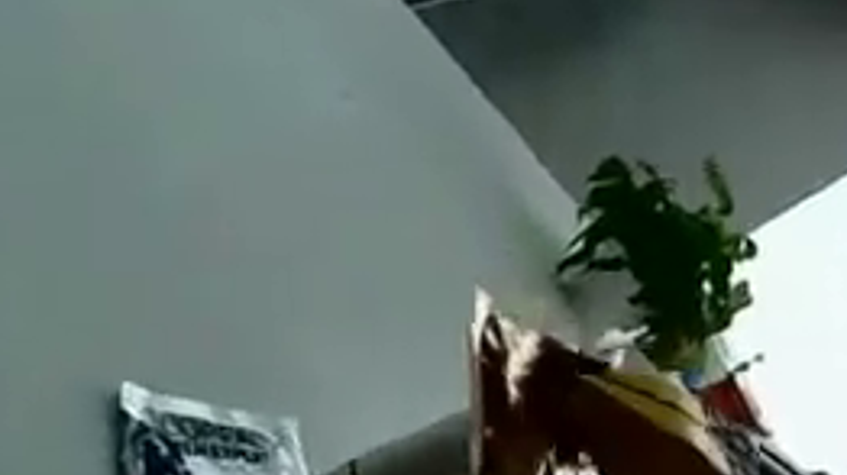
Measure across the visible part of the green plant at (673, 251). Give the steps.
Real size ≈ 35.5 cm
Edge pixels: (593, 177), (737, 311)
Size in the image = √((737 - 593)² + (311 - 177)²) = 197 px
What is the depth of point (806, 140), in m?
2.60
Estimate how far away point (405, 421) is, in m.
0.47
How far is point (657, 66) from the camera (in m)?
3.06
